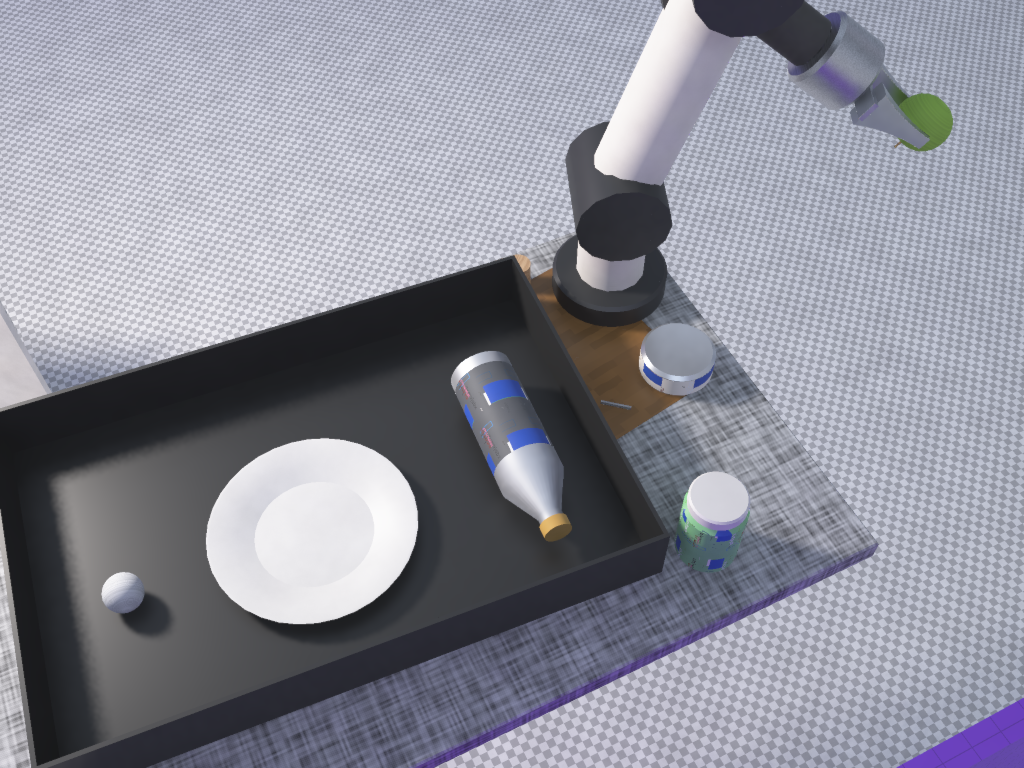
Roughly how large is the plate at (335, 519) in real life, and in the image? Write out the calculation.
Actual span ~ 21.5 cm
Edges: (216, 579), (407, 483)
Span in the image = sqrt((407 - 216)**2 + (579 - 483)**2) = 214 px
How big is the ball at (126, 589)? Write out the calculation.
Actual span ~ 3.8 cm
Edges: (108, 608), (137, 578)
Span in the image = sqrt((137 - 108)**2 + (608 - 578)**2) = 42 px
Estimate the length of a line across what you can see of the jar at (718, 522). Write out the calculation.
Actual span ~ 6.1 cm
Edges: (681, 514), (744, 529)
Span in the image = sqrt((744 - 681)**2 + (529 - 514)**2) = 65 px
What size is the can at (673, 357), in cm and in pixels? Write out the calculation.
Actual span ~ 8.4 cm
Edges: (640, 351), (713, 366)
Span in the image = sqrt((713 - 640)**2 + (366 - 351)**2) = 75 px
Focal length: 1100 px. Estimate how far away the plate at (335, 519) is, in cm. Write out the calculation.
Depth = focal length * actual span / span in the image = 1100 * 21.5 / 214 = 110.5 cm
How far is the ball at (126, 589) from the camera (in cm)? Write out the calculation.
Depth = focal length * actual span / span in the image = 1100 * 3.8 / 42 = 99.5 cm
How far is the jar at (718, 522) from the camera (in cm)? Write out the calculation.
Depth = focal length * actual span / span in the image = 1100 * 6.1 / 65 = 103.2 cm
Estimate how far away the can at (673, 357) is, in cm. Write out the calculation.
Depth = focal length * actual span / span in the image = 1100 * 8.4 / 75 = 123.2 cm
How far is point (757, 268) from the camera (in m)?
2.55
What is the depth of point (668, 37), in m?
1.04
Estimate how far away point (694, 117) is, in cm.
110.5
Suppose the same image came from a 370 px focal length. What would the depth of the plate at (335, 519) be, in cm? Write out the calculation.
Depth = focal length * actual span / span in the image = 370 * 21.5 / 214 = 37.2 cm
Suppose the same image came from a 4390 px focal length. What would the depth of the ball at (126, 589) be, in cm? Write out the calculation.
Depth = focal length * actual span / span in the image = 4390 * 3.8 / 42 = 397.2 cm
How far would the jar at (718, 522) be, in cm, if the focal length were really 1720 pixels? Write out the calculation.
Depth = focal length * actual span / span in the image = 1720 * 6.1 / 65 = 161.4 cm
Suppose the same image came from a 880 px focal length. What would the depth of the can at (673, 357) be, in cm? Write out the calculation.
Depth = focal length * actual span / span in the image = 880 * 8.4 / 75 = 98.6 cm
